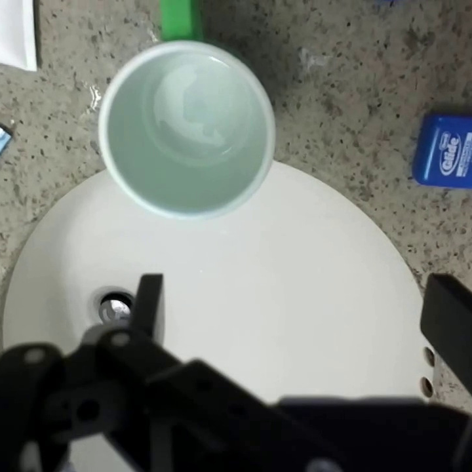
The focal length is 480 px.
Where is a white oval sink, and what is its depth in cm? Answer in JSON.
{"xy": [302, 262], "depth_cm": 32.8}
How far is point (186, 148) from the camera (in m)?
0.266
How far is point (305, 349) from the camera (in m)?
0.359
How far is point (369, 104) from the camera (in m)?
0.276
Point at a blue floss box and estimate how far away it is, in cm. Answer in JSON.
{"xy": [468, 152], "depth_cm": 26.7}
